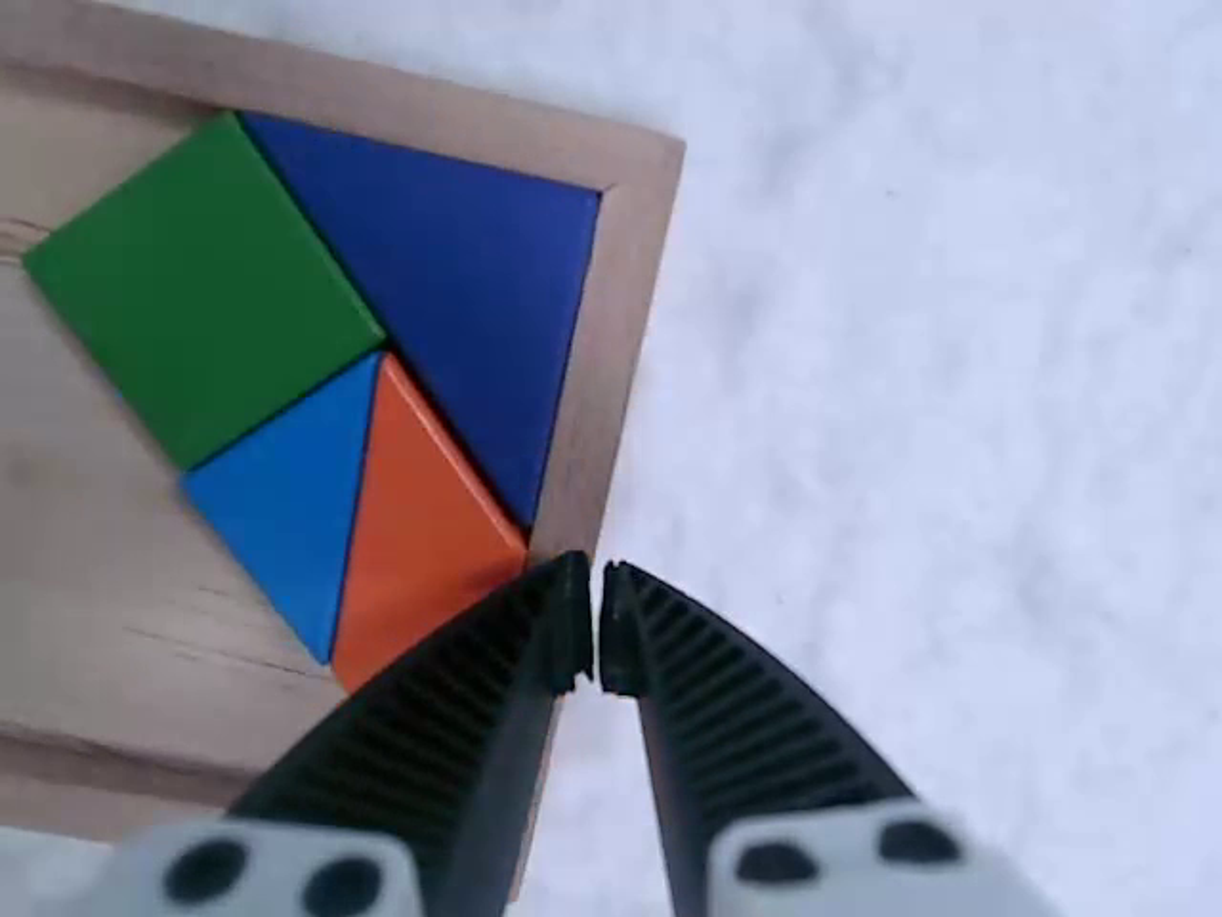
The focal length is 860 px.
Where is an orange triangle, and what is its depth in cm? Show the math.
Pixel: (434, 543)
Edges: (356, 521), (526, 548)
Span in the image = sqrt((526 - 356)^2 + (548 - 521)^2) = 172 px
Actual span: about 2.4 cm
Depth = focal length * actual span / span in the image = 860 * 2.4 / 172 = 12.0 cm
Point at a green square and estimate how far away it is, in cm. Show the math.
Pixel: (197, 285)
Edges: (124, 183), (280, 408)
Span in the image = sqrt((280 - 124)^2 + (408 - 183)^2) = 274 px
Actual span: about 3.5 cm
Depth = focal length * actual span / span in the image = 860 * 3.5 / 274 = 11.0 cm
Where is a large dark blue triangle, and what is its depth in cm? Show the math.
Pixel: (464, 253)
Edges: (382, 323), (580, 188)
Span in the image = sqrt((580 - 382)^2 + (323 - 188)^2) = 240 px
Actual span: about 3.2 cm
Depth = focal length * actual span / span in the image = 860 * 3.2 / 240 = 11.5 cm
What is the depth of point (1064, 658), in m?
0.135
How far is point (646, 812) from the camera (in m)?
0.141
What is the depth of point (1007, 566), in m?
0.132
